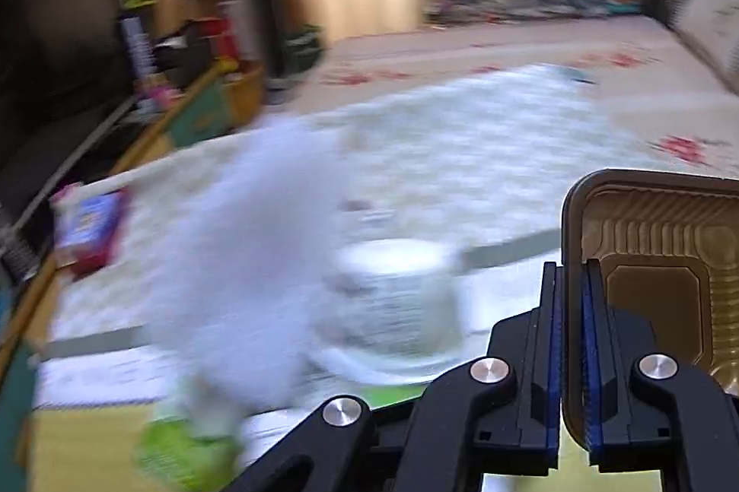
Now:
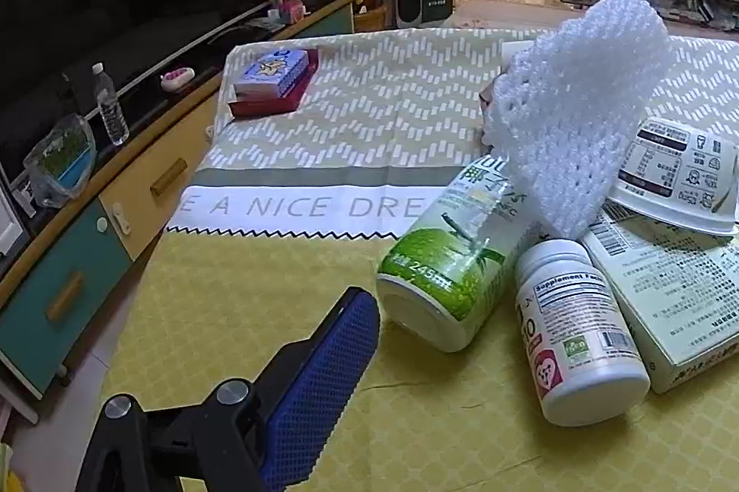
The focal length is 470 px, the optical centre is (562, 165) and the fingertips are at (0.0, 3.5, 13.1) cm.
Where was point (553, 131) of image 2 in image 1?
[232, 304]
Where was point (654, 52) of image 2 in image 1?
[322, 187]
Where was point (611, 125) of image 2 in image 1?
[295, 276]
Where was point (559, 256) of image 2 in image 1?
[263, 433]
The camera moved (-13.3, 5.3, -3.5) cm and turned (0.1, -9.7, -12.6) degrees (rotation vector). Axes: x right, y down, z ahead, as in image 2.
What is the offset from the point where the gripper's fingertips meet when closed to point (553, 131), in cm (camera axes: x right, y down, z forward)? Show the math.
In image 1: (232, 304)
Lens distortion: too large to triangulate
Estimated depth ≈ 23.2 cm
Right of the camera = (x - centre x) * depth / focal length = (553 - 562) * 23.2 / 470 = -0.4 cm
Down from the camera = (y - centre y) * depth / focal length = (131 - 165) * 23.2 / 470 = -1.7 cm
From the fingertips = (right, down, depth) - fingertips = (-0.4, -1.7, 23.2) - (0.0, 3.5, 13.1) = (-0.4, -5.2, 10.1) cm
Is that point where the fingertips would close? no
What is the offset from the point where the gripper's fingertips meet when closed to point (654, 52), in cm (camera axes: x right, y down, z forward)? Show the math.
In image 1: (322, 187)
Lens distortion: too large to triangulate
Estimated depth ≈ 26.9 cm
Right of the camera ≈ 5.4 cm
Down from the camera ≈ -6.7 cm
From the fingertips = (right, down, depth) - fingertips = (5.4, -6.7, 26.9) - (0.0, 3.5, 13.1) = (5.4, -10.2, 13.8) cm
Is that point where the fingertips would close? no
